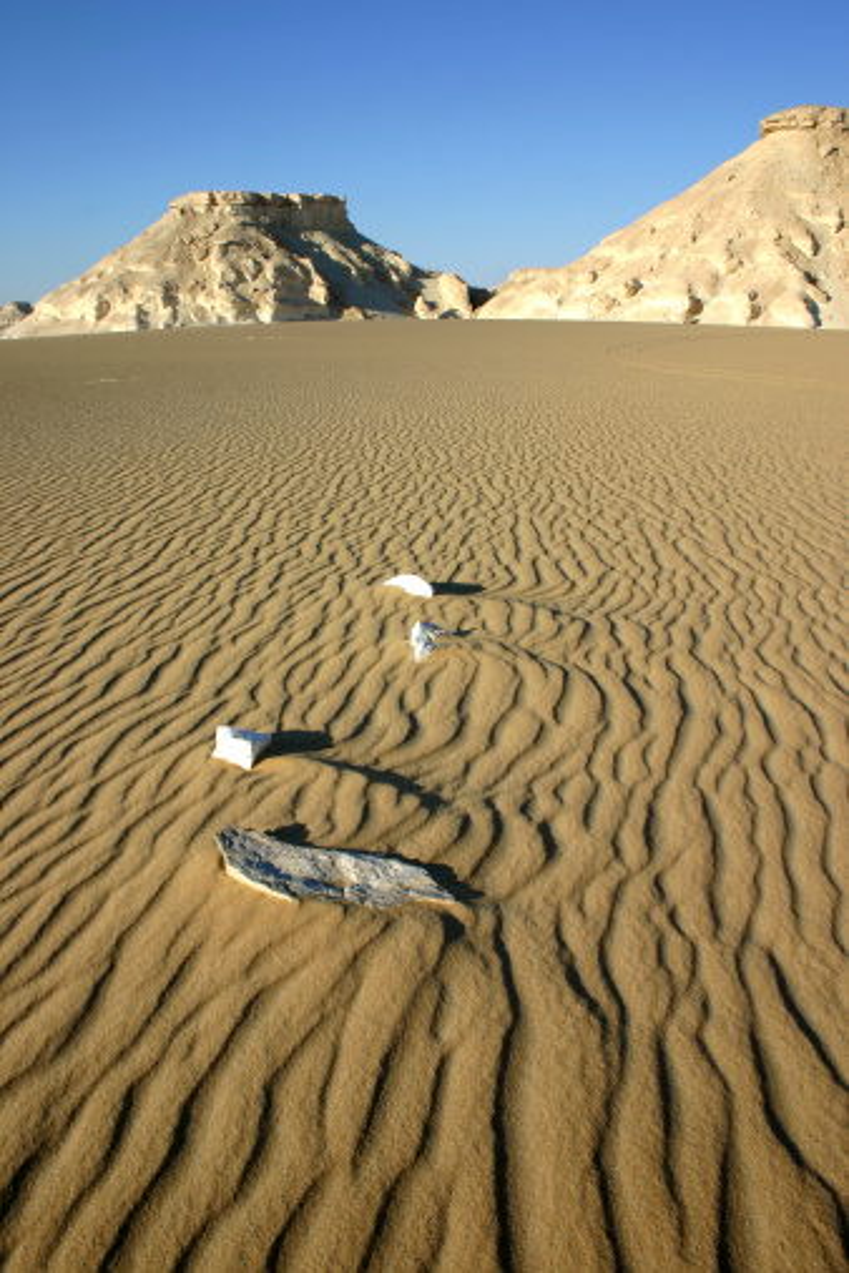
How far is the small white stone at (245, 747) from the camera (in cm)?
358.6
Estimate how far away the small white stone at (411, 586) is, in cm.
550.8
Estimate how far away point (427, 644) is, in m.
4.660
